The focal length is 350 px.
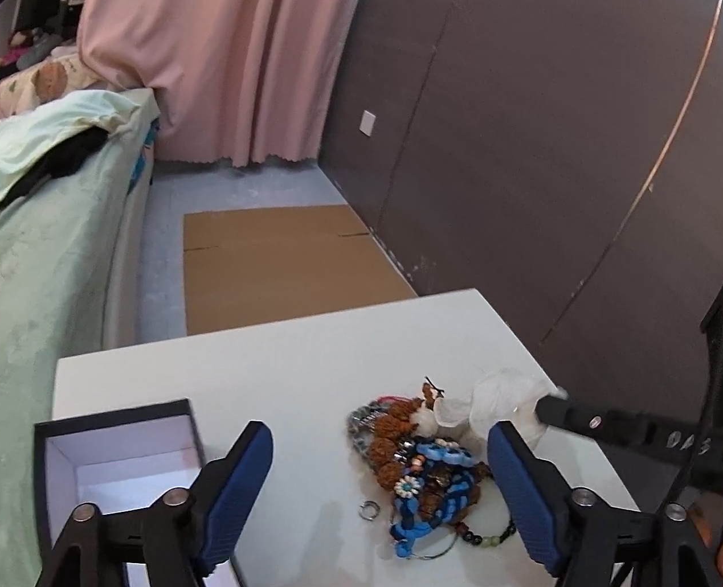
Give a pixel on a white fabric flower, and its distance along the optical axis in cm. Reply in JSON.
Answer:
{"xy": [495, 401], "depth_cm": 19.2}

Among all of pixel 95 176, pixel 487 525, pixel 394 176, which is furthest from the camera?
pixel 394 176

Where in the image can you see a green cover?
(5, 255)

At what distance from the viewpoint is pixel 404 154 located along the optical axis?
108.4cm

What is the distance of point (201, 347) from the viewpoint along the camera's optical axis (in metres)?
0.262

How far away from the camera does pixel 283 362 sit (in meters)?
0.272

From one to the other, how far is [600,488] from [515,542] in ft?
0.361

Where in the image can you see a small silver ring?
(368, 510)

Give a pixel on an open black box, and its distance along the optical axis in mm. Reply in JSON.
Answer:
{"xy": [113, 466], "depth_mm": 166}

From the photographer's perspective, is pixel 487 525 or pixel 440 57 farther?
pixel 440 57

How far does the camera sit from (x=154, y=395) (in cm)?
21.9

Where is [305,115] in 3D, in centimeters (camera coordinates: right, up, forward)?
(-26.0, 81.1, 143.9)

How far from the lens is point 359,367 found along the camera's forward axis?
0.284m

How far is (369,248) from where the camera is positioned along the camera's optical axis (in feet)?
4.094

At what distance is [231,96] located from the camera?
125.0 centimetres

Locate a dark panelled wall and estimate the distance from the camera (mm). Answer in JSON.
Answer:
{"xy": [546, 136], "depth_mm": 623}

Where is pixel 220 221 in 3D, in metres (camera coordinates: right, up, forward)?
(-0.515, 0.273, 1.196)

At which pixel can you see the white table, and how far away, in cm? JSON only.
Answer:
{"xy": [290, 369], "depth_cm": 26.8}

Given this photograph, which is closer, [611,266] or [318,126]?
[611,266]

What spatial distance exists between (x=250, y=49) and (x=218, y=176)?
0.606 meters

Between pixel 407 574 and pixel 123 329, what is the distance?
0.584 metres

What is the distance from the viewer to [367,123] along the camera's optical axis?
1.268 m

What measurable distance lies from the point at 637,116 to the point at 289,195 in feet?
4.241
